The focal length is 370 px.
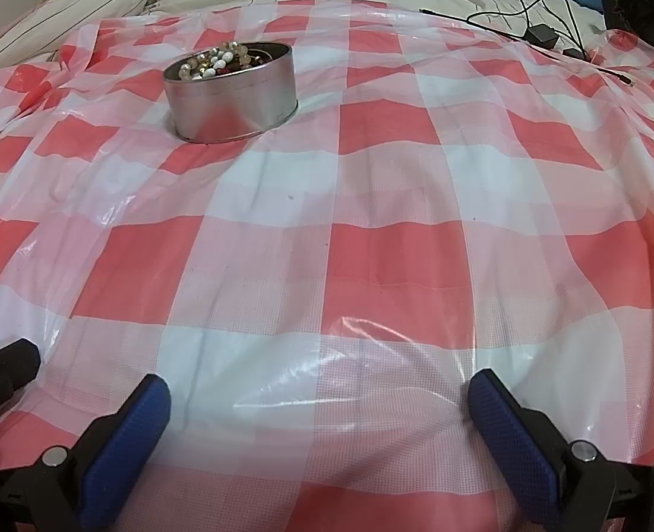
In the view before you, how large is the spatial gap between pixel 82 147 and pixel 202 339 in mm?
189

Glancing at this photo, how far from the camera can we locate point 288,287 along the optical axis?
132 millimetres

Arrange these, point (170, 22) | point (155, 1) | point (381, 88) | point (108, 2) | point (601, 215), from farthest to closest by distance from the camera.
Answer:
point (155, 1)
point (108, 2)
point (170, 22)
point (381, 88)
point (601, 215)

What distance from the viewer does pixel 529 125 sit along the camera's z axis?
20.2 centimetres

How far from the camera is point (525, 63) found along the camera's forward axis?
0.903 ft

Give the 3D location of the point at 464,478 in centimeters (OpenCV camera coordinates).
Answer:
(3.9, 6.0, 8.6)

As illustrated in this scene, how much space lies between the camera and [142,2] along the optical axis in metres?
0.586

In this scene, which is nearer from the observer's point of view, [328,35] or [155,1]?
[328,35]

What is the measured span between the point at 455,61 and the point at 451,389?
0.943 feet

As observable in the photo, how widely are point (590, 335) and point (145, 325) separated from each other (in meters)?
0.166

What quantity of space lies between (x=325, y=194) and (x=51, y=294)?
0.138 meters

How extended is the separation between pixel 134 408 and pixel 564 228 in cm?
18.5

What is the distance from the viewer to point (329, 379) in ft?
0.357

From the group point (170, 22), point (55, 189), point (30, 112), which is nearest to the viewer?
point (55, 189)

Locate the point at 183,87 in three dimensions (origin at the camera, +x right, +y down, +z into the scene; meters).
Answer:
(-0.093, -0.118, 0.207)

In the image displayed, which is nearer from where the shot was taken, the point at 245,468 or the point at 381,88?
the point at 245,468

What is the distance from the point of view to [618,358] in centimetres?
9.8

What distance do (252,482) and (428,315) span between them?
0.079 meters

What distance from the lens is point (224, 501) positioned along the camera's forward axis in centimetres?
8.2

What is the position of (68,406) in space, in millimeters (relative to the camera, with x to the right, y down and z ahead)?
(-92, 50, 100)

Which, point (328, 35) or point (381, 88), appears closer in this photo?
point (381, 88)

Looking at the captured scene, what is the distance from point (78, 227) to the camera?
162 mm

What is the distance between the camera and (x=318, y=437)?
97 millimetres
